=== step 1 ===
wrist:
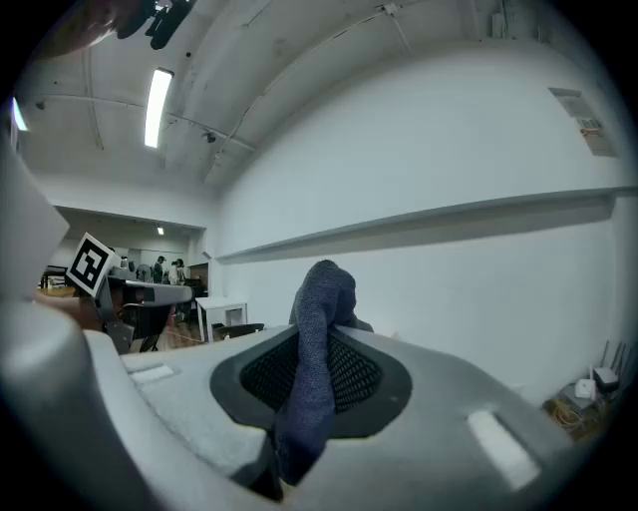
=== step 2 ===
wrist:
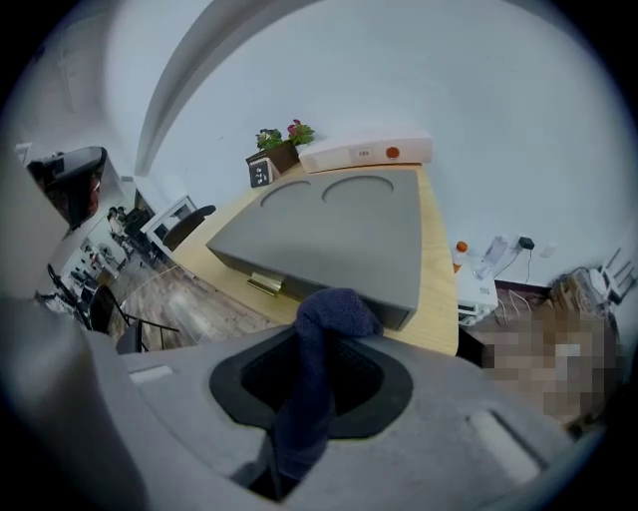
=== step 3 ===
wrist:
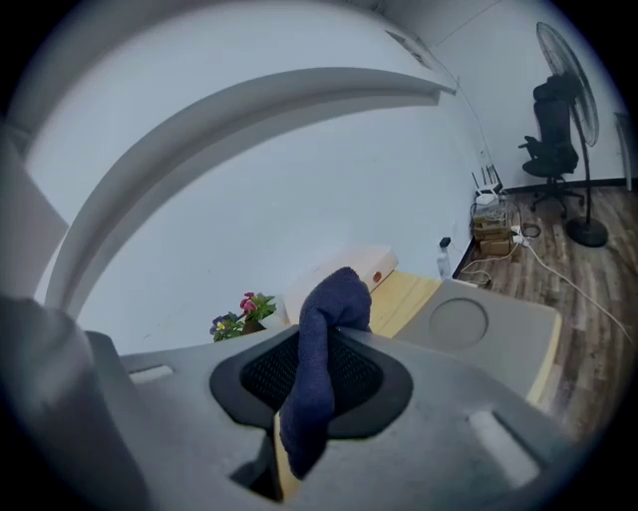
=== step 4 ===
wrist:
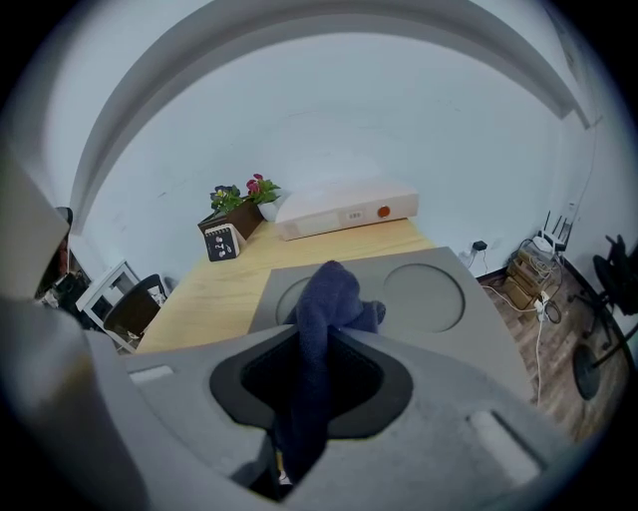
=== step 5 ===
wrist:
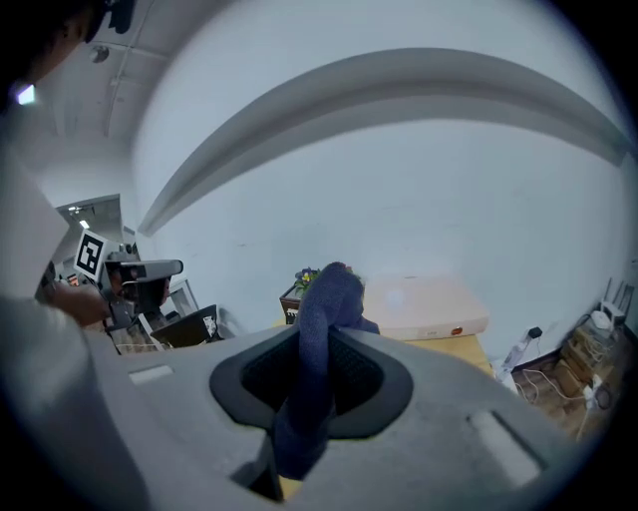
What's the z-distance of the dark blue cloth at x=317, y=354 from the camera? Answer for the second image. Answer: Approx. 8.7 cm.
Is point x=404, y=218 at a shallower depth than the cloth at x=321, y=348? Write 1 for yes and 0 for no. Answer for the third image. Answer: 0
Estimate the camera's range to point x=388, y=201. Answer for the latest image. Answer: Approx. 44.7 cm.
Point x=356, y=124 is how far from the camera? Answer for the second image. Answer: Approx. 43.0 cm.
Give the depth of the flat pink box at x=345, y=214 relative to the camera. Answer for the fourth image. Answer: Approx. 31.0 cm.
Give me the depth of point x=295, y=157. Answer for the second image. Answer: Approx. 54.1 cm.
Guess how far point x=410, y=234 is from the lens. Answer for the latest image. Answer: Approx. 45.0 cm.
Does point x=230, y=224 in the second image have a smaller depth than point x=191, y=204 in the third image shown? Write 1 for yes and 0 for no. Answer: 1
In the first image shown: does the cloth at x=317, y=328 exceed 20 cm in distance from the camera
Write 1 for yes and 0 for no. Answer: 0
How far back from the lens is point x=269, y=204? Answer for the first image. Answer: Approx. 151.2 cm.
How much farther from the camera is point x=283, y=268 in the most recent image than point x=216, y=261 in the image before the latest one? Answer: 32.4 cm.
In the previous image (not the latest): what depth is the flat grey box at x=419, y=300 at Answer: Approx. 11.9 cm.
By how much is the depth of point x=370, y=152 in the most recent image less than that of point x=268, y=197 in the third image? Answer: 8.3 cm.
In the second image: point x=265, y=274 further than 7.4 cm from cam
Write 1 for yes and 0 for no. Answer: 1
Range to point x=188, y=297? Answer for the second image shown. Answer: Approx. 138.8 cm.
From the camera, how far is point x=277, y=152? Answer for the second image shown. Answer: Approx. 46.4 cm.
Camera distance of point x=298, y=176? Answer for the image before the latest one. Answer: Approx. 48.7 cm.
